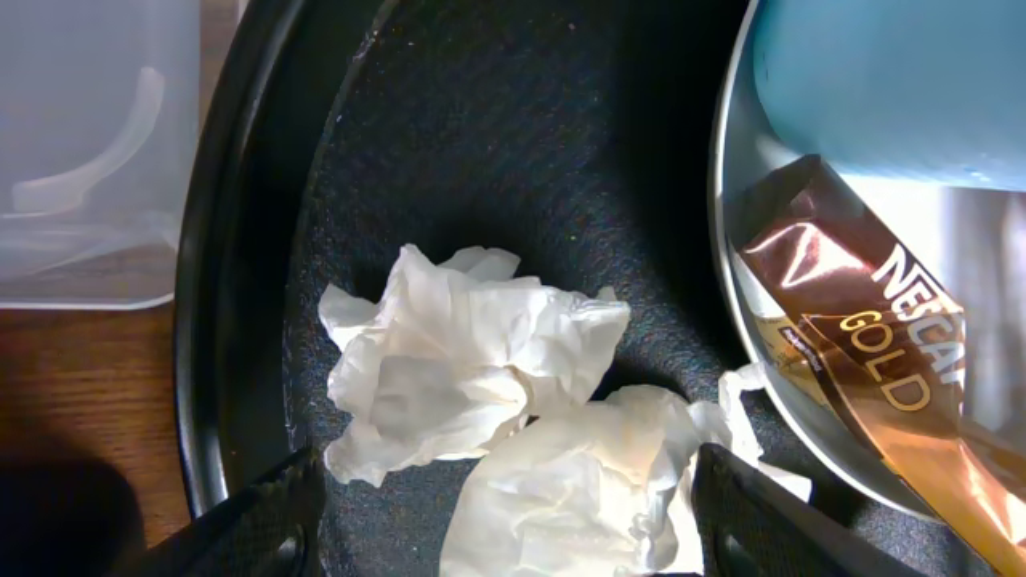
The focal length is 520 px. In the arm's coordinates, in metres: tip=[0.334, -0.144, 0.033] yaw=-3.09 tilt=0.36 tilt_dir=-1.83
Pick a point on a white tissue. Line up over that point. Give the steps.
White tissue: at (478, 350)
Spot straight below the gripper: (507, 467)
Offset right in the image ≈ -0.005 m
Offset up in the image ≈ 0.022 m
Image right, in the arm's axes = (cos(yaw), sin(yaw)) = (cos(-3.09), sin(-3.09)) = (-0.999, -0.052)
Image up, in the arm's axes = (-sin(yaw), cos(yaw)) = (0.052, -0.999)
Move = offset right × image right + offset up × image up = -0.005 × (-0.999, -0.052) + 0.022 × (0.052, -0.999) = (0.006, -0.022) m
Target = tip + move = (0.334, -0.144) + (0.006, -0.022) = (0.340, -0.166) m
Length of the move = √(0.006² + (-0.022)²) = 0.023 m
Already lined up (within 0.02 m)? 0.023 ≥ 0.02, so no
